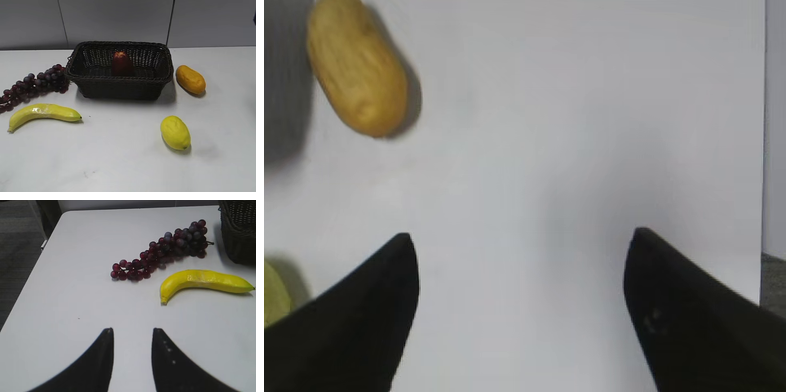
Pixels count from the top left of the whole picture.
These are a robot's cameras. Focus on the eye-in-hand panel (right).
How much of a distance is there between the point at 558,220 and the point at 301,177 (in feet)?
0.756

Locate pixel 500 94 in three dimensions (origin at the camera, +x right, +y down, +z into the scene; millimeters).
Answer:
(-23, -78, 362)

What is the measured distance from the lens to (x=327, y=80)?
30.7 cm

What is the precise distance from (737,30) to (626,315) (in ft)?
0.929

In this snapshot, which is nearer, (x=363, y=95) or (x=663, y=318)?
(x=663, y=318)

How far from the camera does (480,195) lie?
36.3 centimetres

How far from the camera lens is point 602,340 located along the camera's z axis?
373 mm

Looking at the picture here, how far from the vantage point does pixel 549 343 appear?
1.215ft

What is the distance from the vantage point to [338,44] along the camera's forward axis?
0.999 ft

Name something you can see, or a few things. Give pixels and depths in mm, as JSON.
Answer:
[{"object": "orange oval fruit", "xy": [356, 68], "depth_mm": 303}]

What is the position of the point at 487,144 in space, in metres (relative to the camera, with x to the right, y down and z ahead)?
(-0.036, -0.033, 0.363)

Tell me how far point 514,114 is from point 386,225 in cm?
15.2

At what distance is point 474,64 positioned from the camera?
36.0 cm

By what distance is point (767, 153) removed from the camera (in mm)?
379

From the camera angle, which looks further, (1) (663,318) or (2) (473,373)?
(2) (473,373)

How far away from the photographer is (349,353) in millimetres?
74

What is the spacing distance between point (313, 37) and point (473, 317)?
26.7 cm
